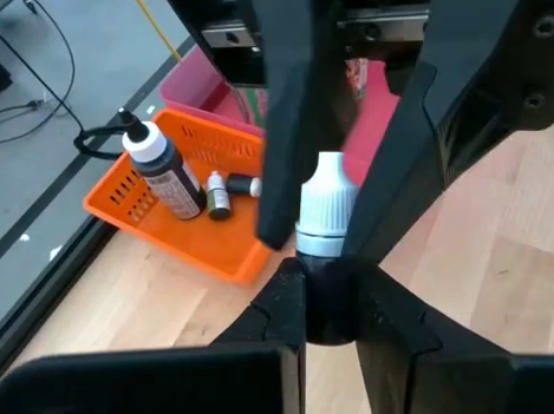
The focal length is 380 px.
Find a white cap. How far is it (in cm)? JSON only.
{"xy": [328, 190], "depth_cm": 9.3}
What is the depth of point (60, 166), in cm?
159.7
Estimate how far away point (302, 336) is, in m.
0.065
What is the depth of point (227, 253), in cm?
32.0
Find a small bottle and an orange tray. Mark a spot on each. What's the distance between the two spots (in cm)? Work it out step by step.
Small bottle: pixel (157, 161), depth ≈ 27.9 cm
Orange tray: pixel (215, 244), depth ≈ 32.6 cm
Difference across the image ≈ 7.4 cm
Depth difference = 32.6 - 27.9 = 4.7 cm
Total distance = √(difference across the image² + depth difference²) = √(7.4² + 4.7²) = 8.8 cm
